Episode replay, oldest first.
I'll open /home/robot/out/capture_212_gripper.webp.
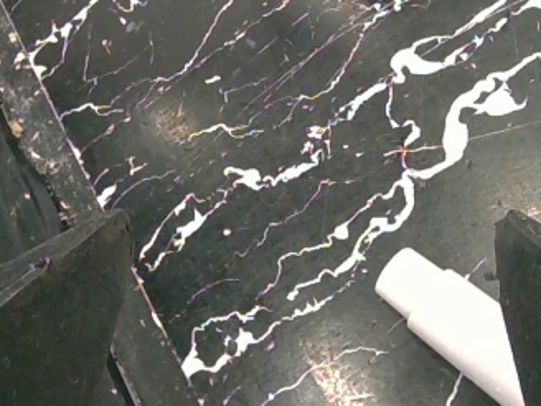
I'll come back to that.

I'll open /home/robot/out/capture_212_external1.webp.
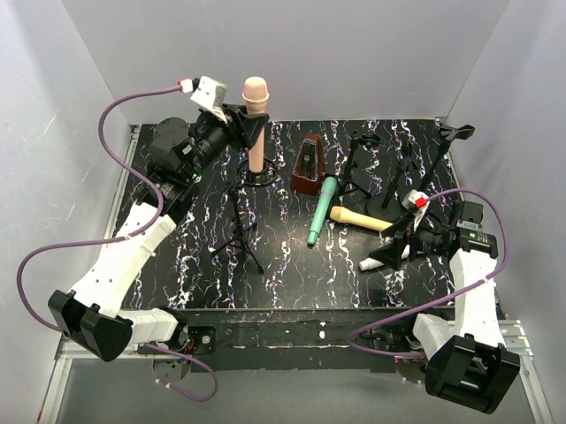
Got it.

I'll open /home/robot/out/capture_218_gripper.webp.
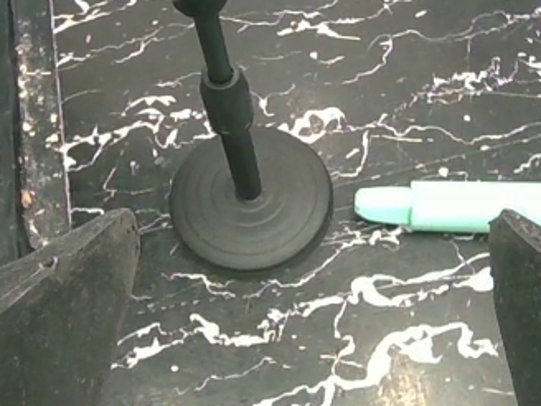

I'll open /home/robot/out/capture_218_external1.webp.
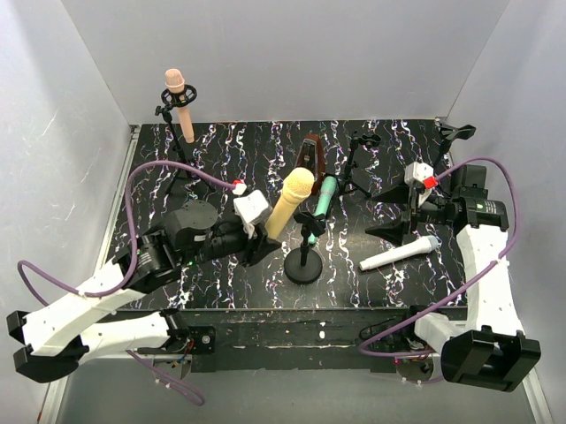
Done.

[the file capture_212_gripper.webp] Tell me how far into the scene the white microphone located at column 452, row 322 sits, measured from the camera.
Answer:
Roughly 262 millimeters.
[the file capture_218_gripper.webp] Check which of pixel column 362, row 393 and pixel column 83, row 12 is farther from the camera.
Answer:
It's pixel column 83, row 12.
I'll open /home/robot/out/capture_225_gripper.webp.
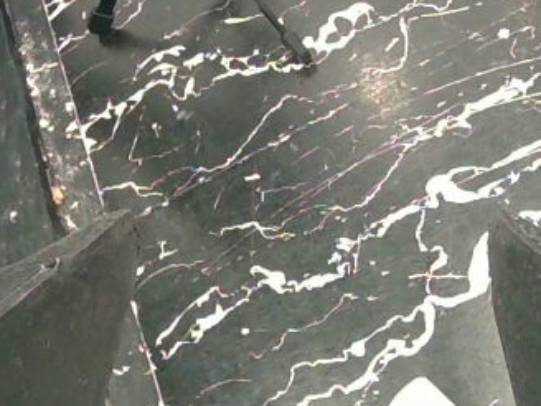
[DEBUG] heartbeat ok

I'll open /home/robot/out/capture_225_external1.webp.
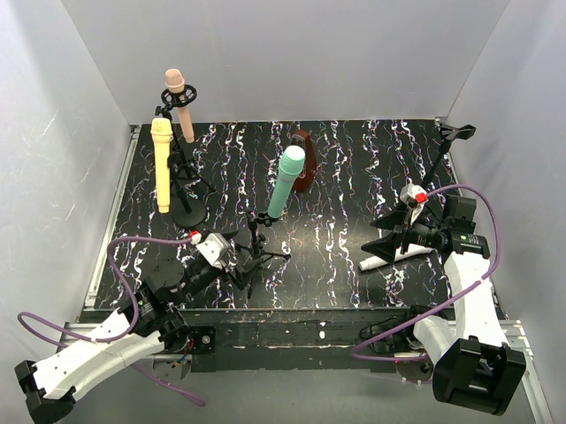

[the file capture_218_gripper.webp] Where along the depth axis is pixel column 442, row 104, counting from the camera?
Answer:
About 467 millimeters.
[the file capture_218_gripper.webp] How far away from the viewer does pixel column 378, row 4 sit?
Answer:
I'd say 512 millimeters.
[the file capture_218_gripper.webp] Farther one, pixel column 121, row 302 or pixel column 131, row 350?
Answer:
Pixel column 131, row 350 lies farther out.
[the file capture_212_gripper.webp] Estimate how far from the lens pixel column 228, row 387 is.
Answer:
Close to 317 millimeters.
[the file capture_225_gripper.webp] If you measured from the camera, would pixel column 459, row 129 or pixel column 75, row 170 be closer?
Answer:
Pixel column 459, row 129 is the nearer one.
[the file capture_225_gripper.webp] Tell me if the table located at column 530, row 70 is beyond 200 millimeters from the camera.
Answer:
yes
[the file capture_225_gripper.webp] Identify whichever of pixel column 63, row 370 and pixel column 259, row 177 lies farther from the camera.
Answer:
I'd go with pixel column 259, row 177.
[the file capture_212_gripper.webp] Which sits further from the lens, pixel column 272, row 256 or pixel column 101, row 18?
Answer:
Pixel column 101, row 18, by depth.
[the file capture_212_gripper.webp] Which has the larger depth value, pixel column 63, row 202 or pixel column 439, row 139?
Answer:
Farther: pixel column 63, row 202
